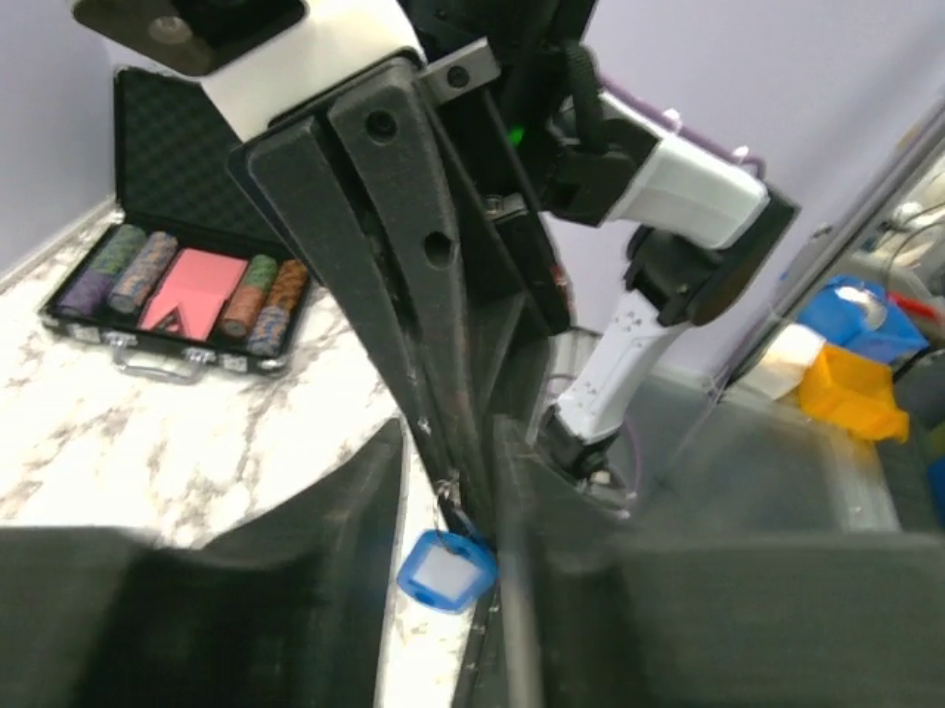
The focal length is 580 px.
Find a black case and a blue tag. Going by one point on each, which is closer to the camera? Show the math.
Black case: pixel (174, 188), depth ≈ 83.7 cm
Blue tag: pixel (448, 571), depth ≈ 15.0 cm
Compare the depths: 15.0 < 83.7
Answer: blue tag
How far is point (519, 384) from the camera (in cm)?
18.4
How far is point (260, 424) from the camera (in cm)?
72.4
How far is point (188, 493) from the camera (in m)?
0.643
